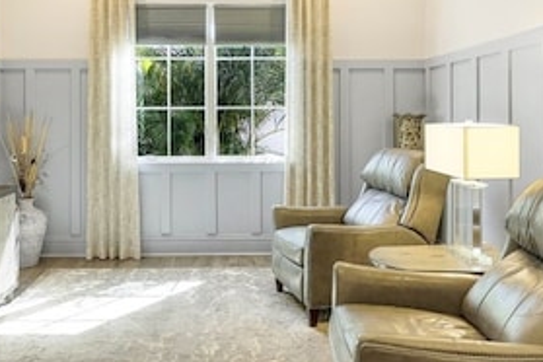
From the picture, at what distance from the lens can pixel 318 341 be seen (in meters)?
3.46

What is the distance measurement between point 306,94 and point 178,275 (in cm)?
192

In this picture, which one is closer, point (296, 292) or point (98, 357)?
point (98, 357)

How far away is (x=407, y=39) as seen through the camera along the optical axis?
5.41 metres

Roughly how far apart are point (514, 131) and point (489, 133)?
0.43 feet

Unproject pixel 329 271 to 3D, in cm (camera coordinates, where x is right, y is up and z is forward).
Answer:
(34, -54, 368)

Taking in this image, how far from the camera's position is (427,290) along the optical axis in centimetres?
258

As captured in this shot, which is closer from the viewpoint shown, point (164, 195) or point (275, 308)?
point (275, 308)

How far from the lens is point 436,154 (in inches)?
118

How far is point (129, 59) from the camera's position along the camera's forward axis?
197 inches

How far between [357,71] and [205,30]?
1.45m

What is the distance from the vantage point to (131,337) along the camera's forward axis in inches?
135

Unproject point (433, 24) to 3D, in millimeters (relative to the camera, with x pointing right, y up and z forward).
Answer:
(1425, 1411, 5217)

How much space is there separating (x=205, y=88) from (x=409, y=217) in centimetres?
246

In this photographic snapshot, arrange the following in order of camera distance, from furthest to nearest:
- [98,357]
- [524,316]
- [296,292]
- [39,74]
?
[39,74], [296,292], [98,357], [524,316]

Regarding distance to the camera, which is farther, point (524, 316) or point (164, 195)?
point (164, 195)

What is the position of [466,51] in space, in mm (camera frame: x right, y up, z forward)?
(1477, 1007, 4527)

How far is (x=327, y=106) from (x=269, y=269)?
1524 mm

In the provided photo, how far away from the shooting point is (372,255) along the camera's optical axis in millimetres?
3164

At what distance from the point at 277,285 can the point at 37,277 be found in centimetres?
193

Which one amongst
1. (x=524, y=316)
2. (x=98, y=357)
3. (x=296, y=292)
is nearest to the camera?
(x=524, y=316)

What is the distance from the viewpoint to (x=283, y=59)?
5.40m

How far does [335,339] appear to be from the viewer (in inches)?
93.4
